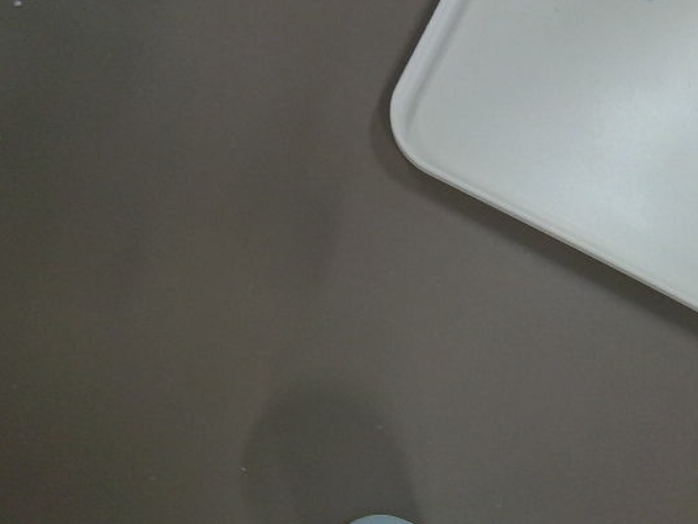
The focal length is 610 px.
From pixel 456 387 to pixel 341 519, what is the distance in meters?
0.09

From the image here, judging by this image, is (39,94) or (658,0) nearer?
(39,94)

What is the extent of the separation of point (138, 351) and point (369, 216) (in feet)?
0.45

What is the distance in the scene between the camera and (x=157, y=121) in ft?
1.05

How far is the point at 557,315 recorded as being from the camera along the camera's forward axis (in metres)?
0.33

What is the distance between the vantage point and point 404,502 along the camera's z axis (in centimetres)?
30.0

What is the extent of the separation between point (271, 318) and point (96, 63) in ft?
0.54

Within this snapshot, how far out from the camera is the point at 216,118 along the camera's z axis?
1.066 feet

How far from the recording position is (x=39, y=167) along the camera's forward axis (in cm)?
31.0

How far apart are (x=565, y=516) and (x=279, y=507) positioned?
0.14m

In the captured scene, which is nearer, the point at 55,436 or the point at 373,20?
the point at 55,436

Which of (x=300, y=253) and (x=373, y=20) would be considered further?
(x=373, y=20)

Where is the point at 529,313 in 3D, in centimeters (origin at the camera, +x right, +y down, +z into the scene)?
(9.6, 2.7, 32.5)

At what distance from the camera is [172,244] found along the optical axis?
0.31 meters

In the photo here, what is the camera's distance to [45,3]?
1.070ft

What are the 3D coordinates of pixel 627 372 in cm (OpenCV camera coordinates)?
(14.8, 5.9, 32.5)

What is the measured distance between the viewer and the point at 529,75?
349mm

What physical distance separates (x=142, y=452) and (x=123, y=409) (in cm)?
2.2

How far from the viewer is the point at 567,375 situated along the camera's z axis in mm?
321

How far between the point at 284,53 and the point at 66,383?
206 mm

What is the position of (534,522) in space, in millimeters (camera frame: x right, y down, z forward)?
(93, 130, 306)

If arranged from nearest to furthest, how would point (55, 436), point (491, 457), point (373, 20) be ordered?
1. point (55, 436)
2. point (491, 457)
3. point (373, 20)

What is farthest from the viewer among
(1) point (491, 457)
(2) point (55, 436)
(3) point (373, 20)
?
(3) point (373, 20)
